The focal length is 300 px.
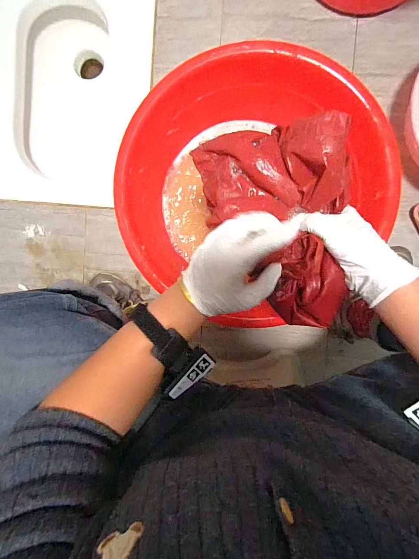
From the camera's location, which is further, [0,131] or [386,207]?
[0,131]

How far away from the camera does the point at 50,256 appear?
27.09 inches

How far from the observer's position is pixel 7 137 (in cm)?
66.4

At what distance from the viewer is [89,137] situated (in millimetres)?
812

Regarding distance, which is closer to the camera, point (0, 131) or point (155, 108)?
point (155, 108)

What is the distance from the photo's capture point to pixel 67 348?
0.33 m

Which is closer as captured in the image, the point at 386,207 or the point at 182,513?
the point at 182,513

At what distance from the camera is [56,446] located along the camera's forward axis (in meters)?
0.24

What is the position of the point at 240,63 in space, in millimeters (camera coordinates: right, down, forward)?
(50, -364, 491)

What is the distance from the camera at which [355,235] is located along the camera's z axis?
33.8 centimetres

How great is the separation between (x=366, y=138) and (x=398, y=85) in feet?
0.85

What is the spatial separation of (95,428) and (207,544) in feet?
0.52

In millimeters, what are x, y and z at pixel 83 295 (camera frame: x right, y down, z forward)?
(-212, 27, 484)

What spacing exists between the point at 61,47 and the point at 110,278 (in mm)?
616

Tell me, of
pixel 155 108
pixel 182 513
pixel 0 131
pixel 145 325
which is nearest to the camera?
pixel 182 513

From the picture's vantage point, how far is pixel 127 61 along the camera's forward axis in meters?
0.70

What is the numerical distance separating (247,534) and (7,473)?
0.619 ft

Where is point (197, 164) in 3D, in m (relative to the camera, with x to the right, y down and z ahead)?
(-0.016, -0.145, 0.368)

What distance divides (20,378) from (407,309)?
39.4 centimetres

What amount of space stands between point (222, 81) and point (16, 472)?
0.61 metres

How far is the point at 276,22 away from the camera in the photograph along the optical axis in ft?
2.08

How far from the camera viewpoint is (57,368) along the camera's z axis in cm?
31.2

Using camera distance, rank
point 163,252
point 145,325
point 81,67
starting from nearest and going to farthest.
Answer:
point 145,325
point 163,252
point 81,67
